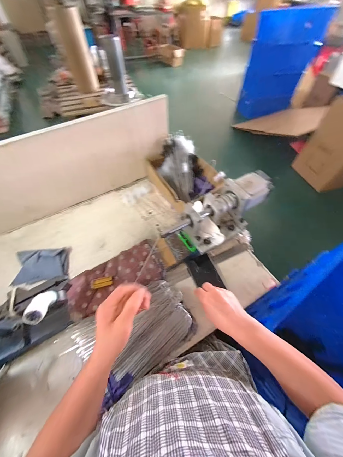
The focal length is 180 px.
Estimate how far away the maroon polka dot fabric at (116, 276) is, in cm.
48.8
